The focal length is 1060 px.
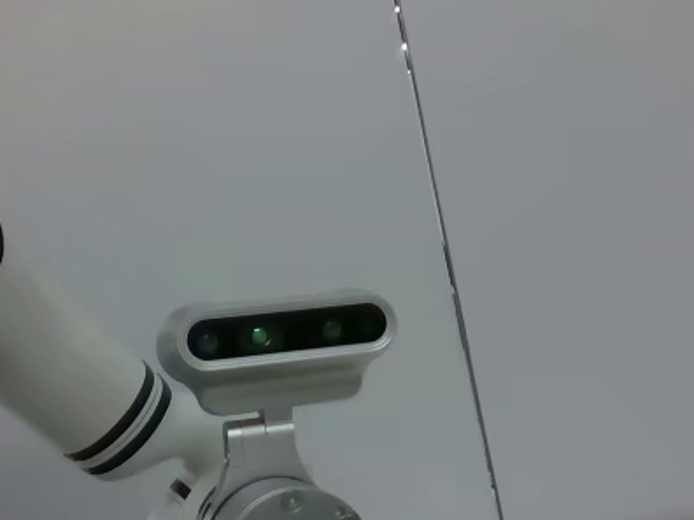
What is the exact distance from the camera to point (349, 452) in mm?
828

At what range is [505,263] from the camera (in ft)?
2.716

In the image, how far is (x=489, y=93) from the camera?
827mm

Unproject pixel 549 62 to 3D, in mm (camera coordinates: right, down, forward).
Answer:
(155, -152, 827)

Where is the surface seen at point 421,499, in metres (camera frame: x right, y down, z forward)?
(0.059, 0.190, 0.828)

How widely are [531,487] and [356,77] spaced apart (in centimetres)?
34.9

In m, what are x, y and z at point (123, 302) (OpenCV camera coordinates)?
(-0.173, 0.033, 0.824)

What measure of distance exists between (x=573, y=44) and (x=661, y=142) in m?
0.102

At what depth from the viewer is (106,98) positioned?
0.827 m

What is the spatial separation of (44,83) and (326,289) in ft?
0.872

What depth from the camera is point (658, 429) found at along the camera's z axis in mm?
832

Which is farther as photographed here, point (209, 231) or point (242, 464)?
point (209, 231)

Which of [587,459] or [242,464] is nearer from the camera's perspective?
[242,464]

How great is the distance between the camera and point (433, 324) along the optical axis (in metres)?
0.828

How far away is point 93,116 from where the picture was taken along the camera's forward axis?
0.826 m

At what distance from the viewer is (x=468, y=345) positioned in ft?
2.712

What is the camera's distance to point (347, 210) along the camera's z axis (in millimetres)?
828

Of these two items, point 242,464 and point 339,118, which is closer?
point 242,464

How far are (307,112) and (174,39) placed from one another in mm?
115

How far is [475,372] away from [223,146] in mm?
264

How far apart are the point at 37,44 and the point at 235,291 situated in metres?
0.239
